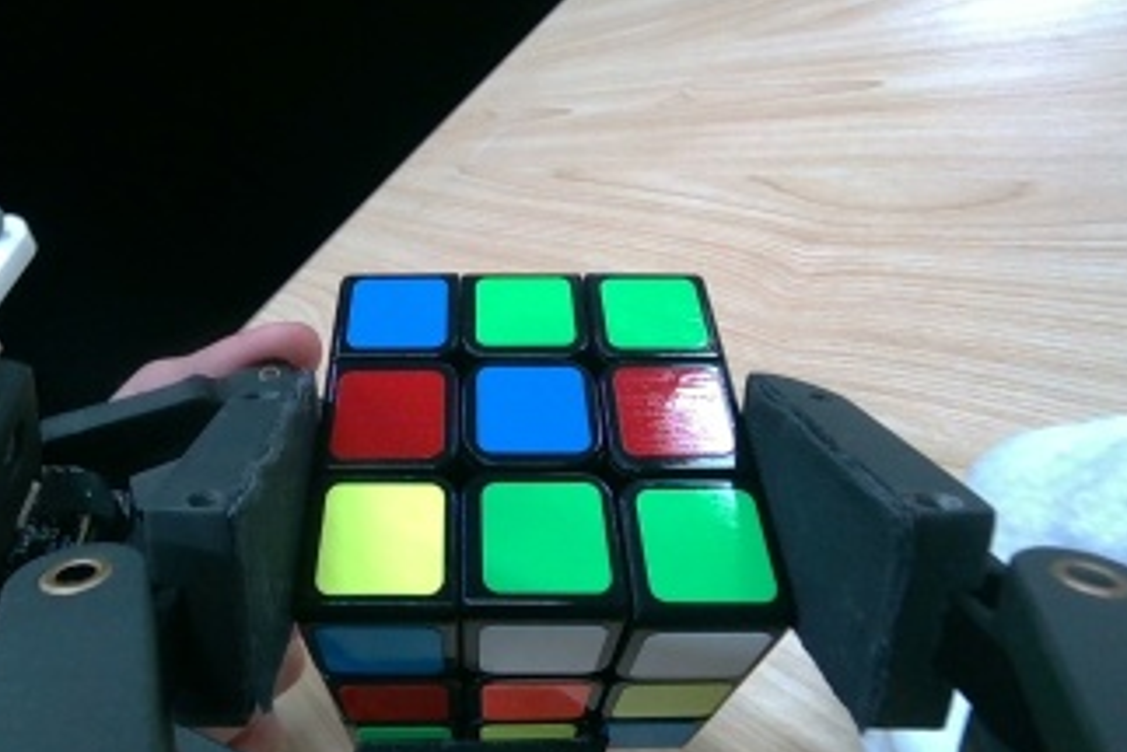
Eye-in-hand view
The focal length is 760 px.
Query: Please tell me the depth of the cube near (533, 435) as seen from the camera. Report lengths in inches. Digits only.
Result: 3.8
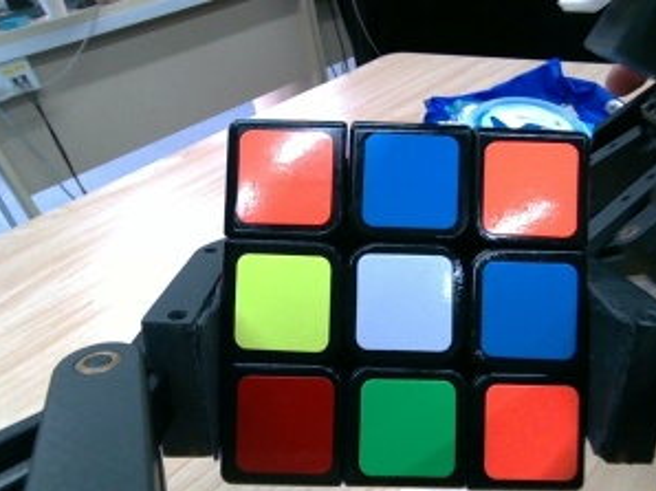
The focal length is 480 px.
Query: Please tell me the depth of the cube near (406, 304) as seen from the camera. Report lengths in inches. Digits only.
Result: 3.1
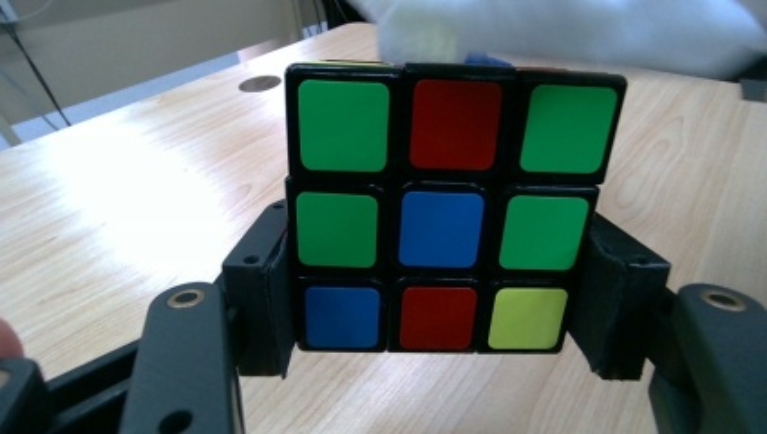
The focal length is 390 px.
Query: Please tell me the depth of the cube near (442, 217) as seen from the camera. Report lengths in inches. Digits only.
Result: 3.1
